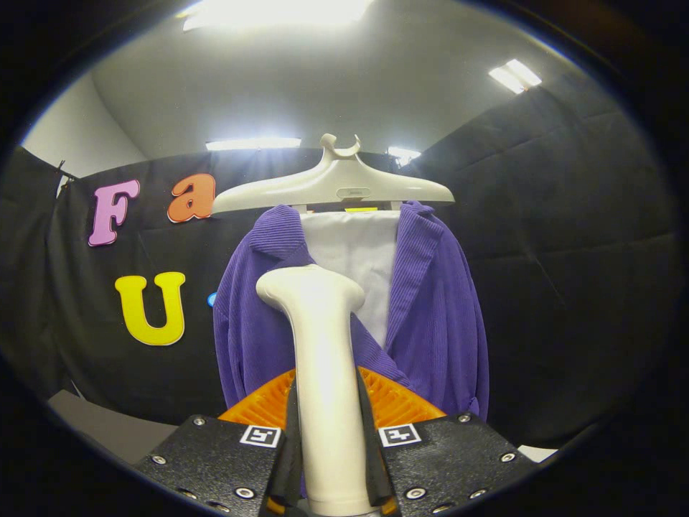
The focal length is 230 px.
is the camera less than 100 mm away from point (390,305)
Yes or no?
No.

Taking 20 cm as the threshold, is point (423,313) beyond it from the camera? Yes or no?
Yes.

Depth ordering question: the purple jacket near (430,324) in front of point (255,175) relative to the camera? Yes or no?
Yes.

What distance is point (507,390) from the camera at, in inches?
~20.5 in.

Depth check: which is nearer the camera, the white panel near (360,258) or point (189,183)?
The white panel near (360,258).

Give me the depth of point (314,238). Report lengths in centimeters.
~29.7 cm.

